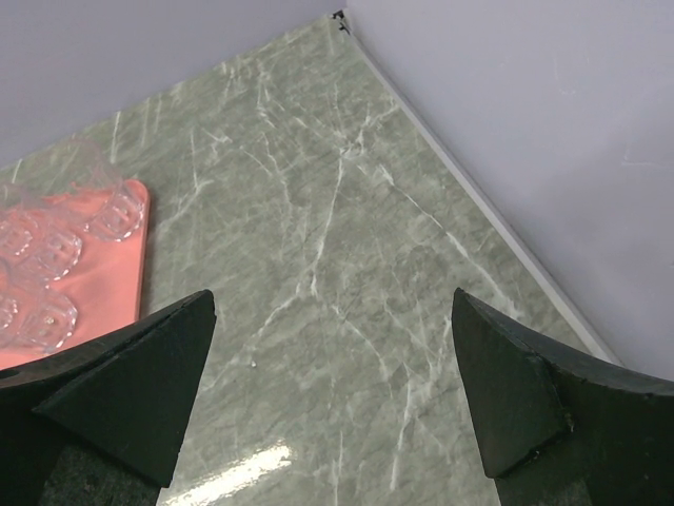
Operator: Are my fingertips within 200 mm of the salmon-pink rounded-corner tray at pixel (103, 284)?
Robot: no
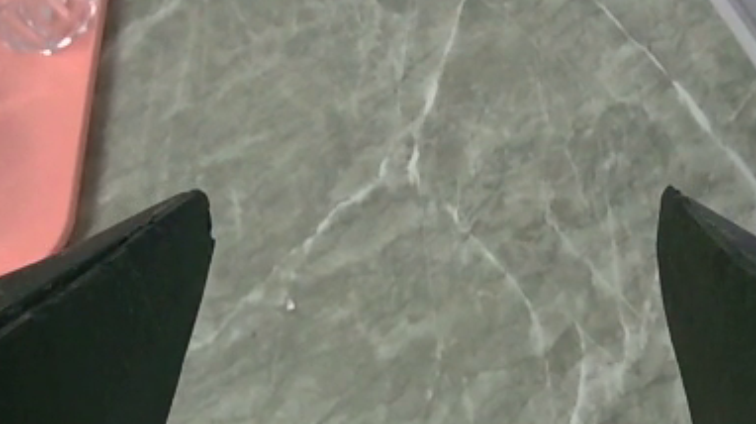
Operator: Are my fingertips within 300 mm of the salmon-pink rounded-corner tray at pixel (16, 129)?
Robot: no
